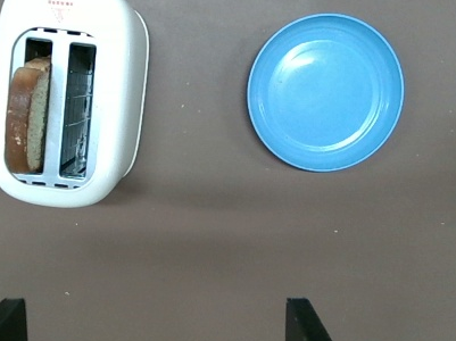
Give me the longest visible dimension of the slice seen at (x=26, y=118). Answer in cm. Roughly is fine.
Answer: approximately 10cm
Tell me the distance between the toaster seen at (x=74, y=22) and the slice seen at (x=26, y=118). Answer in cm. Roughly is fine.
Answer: approximately 10cm
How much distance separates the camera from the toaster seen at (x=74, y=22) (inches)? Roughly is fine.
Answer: approximately 16in
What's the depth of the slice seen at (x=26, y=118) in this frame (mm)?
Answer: approximately 374mm
